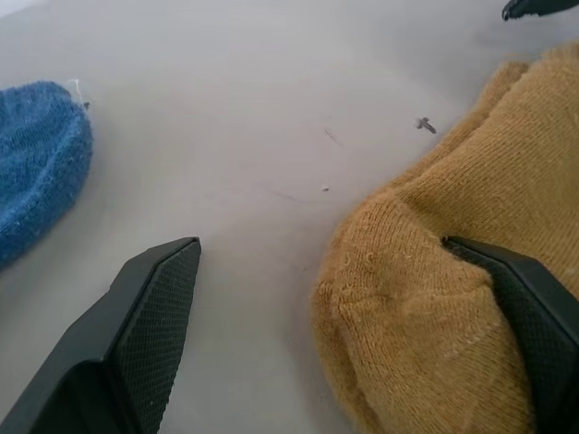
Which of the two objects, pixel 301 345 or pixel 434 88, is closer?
pixel 301 345

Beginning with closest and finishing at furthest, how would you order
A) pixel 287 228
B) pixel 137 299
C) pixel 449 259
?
pixel 137 299 → pixel 449 259 → pixel 287 228

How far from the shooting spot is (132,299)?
0.214 feet

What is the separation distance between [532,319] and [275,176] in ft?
0.257

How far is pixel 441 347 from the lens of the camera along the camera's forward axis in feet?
0.244

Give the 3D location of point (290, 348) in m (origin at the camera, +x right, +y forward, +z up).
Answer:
(0.000, 0.089, -0.032)

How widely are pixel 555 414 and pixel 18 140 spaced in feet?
0.490

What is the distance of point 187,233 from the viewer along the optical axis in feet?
0.350

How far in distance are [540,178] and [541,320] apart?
53 millimetres

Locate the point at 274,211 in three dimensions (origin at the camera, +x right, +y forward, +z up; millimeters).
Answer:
(-5, 111, 1)

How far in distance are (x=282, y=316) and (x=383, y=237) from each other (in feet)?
0.106

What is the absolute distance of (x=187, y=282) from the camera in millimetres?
92

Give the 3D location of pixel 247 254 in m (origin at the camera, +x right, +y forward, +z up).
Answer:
(-0.012, 0.104, -0.011)

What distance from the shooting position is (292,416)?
8.0 cm

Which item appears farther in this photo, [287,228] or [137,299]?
[287,228]

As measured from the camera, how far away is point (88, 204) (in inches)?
4.35

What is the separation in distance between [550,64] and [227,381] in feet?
0.452

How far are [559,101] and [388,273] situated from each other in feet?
0.264

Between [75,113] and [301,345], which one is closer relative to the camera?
[301,345]

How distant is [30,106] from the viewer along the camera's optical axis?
0.384ft

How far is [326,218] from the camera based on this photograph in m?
0.110

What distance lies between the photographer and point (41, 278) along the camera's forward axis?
0.097 meters

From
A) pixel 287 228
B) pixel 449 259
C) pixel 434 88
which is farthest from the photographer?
pixel 434 88
